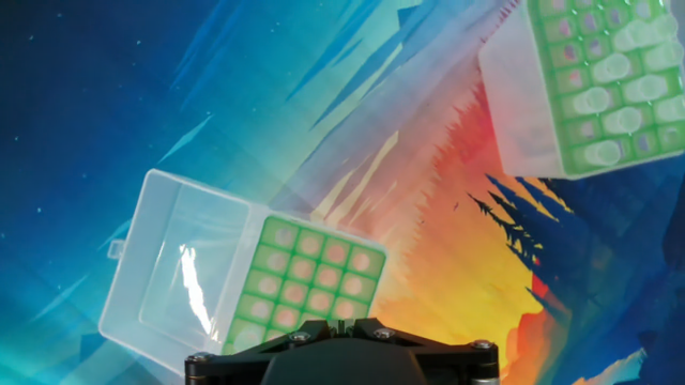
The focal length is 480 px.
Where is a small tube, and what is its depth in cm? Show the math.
Pixel: (591, 102)
Opposite edges: (574, 101), (609, 101)
Size in the image = 609 - 574 = 35 px
Real size ~ 2.2 cm
Depth = focal length * real size / size in the image = 480 * 2.2 / 35 = 30.2 cm
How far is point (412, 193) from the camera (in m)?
0.453
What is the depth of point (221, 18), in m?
0.445
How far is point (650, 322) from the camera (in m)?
0.461
